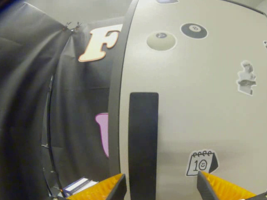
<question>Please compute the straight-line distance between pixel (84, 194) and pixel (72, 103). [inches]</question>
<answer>About 29.1 in, straight-line.</answer>
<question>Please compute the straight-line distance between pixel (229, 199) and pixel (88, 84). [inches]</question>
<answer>About 31.4 in, straight-line.</answer>
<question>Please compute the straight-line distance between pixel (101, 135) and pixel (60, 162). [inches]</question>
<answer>About 14.7 in, straight-line.</answer>
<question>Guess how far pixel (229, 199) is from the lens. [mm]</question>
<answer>About 55 mm from the camera.</answer>
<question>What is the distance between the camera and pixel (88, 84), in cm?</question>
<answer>Depth: 75.5 cm.</answer>
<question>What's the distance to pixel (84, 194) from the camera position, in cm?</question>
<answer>Estimated at 8.5 cm.</answer>
